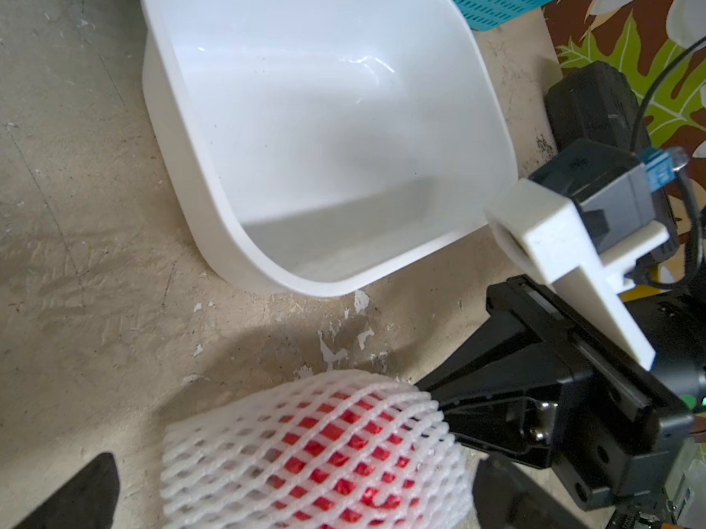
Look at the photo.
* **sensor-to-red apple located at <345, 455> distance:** 14 cm
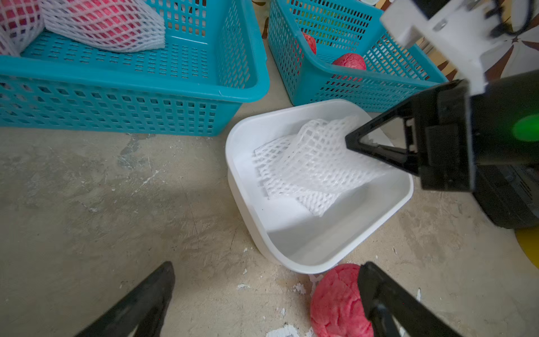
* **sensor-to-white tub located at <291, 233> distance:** 24 cm
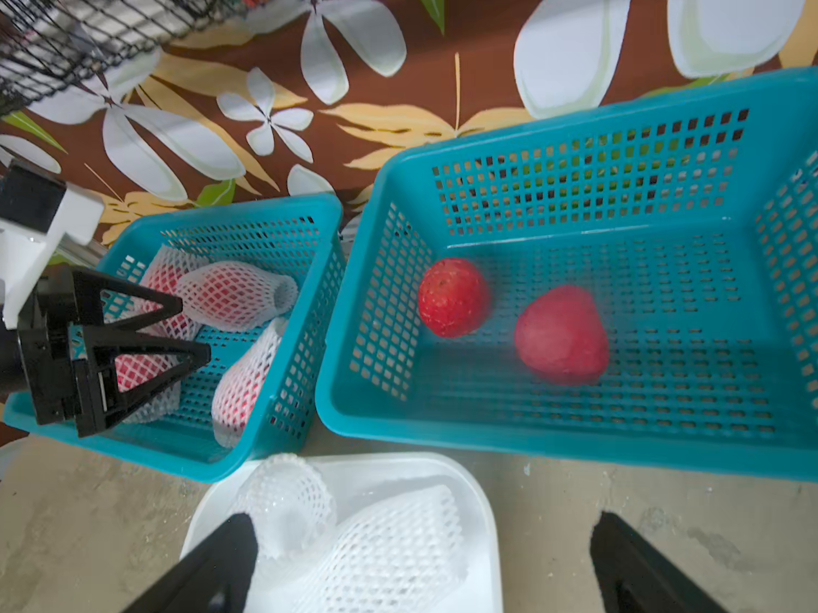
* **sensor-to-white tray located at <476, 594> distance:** 26 cm
